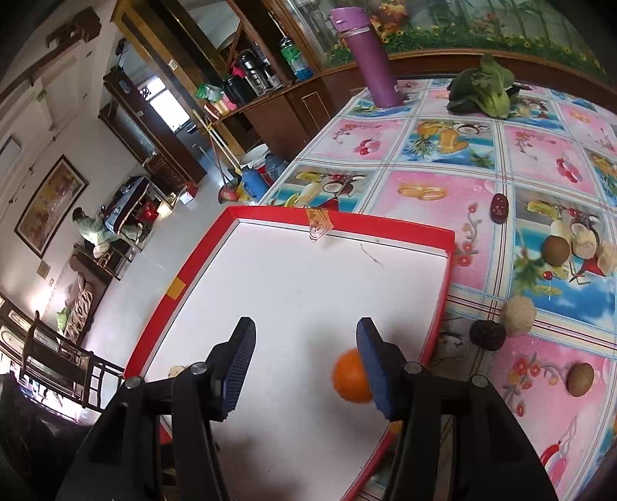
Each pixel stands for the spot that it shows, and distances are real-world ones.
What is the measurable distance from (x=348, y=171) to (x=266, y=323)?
21.3 centimetres

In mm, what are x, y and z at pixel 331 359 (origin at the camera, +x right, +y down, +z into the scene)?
(18, 69, 156)

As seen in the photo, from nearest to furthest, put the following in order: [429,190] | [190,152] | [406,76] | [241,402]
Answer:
[241,402], [429,190], [406,76], [190,152]

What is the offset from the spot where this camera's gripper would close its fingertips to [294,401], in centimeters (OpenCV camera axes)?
(-0.9, 6.3, 1.7)

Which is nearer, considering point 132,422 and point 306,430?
point 132,422

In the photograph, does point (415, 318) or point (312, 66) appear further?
point (312, 66)

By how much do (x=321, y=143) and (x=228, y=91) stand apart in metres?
1.40

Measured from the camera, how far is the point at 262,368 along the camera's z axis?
0.17 m

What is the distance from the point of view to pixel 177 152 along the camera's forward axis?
2.90 meters

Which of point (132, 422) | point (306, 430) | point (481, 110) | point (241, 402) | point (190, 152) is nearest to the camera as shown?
point (132, 422)

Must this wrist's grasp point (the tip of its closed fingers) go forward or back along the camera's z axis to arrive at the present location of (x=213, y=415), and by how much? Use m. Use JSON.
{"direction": "back", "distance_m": 0.067}

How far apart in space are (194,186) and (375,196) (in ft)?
11.42

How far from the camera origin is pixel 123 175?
3.40 m

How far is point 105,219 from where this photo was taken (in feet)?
8.49

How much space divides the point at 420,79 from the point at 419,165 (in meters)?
0.39

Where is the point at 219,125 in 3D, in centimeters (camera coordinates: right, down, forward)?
(-73.0, -114.0, 167.6)

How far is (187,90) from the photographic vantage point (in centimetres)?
141.8

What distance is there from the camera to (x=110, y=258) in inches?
107.63

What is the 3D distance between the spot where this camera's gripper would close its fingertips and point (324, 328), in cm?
4.7

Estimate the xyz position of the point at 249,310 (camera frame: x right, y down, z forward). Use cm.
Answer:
(-5.2, 4.6, 21.1)

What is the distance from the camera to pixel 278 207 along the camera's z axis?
24.5cm

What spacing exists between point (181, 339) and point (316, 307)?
162 mm

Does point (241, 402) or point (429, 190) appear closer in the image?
point (241, 402)

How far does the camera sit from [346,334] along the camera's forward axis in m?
0.16

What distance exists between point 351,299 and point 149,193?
14.158 ft

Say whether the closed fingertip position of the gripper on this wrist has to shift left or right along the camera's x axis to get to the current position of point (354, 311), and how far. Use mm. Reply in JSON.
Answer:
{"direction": "right", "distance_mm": 35}

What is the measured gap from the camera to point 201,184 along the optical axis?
10.315ft
